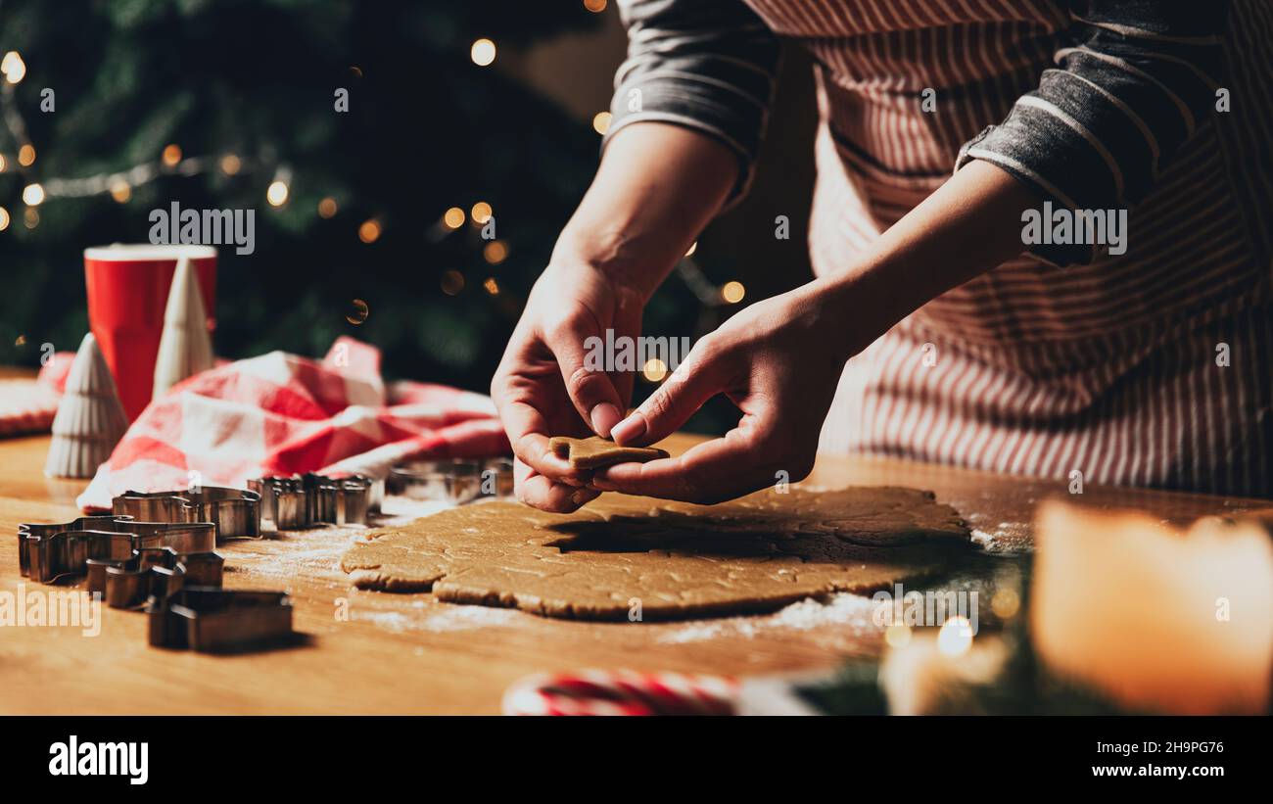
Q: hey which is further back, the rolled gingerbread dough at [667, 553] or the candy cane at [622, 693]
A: The rolled gingerbread dough is the farther one.
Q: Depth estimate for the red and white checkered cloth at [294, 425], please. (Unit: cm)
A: About 118.1 cm.
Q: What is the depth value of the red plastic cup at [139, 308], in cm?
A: 124.3 cm, roughly.
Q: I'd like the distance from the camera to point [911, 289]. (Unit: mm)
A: It's roughly 1015 mm from the lens.
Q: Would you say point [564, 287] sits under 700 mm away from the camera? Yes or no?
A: No.
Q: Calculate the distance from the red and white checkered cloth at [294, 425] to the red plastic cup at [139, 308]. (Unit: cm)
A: It comes to 15.4 cm.
